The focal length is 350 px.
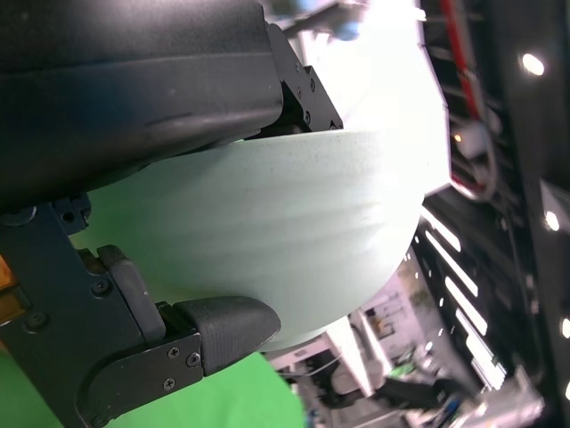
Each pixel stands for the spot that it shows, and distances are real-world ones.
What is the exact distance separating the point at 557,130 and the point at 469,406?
2797 millimetres

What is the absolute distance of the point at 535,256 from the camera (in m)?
4.443

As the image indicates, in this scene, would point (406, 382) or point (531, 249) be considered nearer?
point (406, 382)

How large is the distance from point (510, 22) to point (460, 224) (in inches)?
131.69

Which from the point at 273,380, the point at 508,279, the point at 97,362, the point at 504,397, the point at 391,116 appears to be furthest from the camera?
the point at 508,279

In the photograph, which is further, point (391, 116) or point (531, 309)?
point (531, 309)

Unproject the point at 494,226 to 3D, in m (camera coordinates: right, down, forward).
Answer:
(2.967, 0.155, 5.051)

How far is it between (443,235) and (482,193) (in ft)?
4.357

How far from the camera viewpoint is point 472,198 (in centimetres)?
529.0

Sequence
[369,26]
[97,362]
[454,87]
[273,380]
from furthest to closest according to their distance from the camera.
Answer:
[454,87], [369,26], [273,380], [97,362]

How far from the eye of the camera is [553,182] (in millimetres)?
3688

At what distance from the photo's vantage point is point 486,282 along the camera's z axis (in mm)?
5842

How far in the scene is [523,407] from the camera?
96.89 inches

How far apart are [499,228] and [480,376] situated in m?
2.317

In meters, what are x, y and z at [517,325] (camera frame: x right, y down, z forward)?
(3.569, 1.732, 5.454)

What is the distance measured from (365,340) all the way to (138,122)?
2610 mm

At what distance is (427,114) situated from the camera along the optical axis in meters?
2.080

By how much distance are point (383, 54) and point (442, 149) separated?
0.739 m

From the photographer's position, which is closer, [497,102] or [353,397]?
[353,397]

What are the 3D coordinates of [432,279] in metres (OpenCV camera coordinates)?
(2.429, 1.104, 5.994)

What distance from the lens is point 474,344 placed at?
5517mm

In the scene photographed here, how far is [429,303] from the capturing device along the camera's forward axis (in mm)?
5866

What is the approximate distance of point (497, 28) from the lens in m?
3.507
